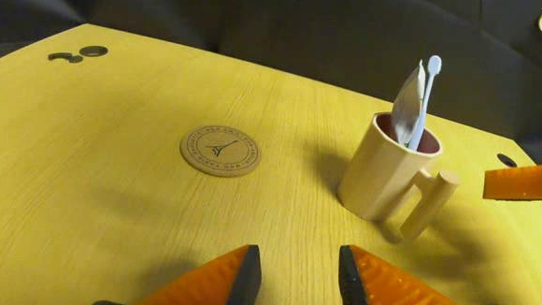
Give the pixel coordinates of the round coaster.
<219, 151>
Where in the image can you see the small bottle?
This photo doesn't show any small bottle.
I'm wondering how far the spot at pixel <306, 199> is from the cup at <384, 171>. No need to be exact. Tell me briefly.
Just about 0.08 metres.
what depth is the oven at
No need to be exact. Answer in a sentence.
I don't see an oven.
